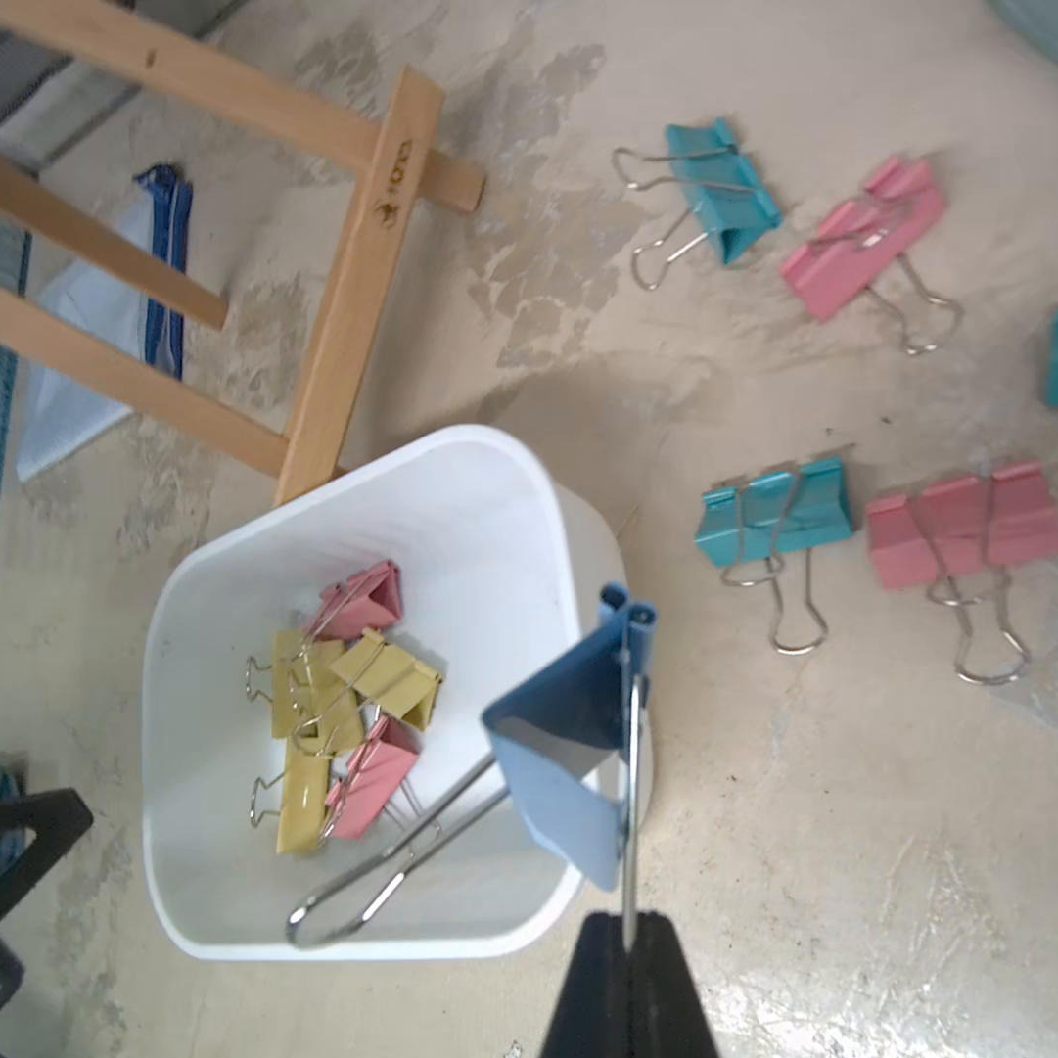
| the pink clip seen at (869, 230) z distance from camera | 22cm |
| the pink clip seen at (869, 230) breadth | 3cm |
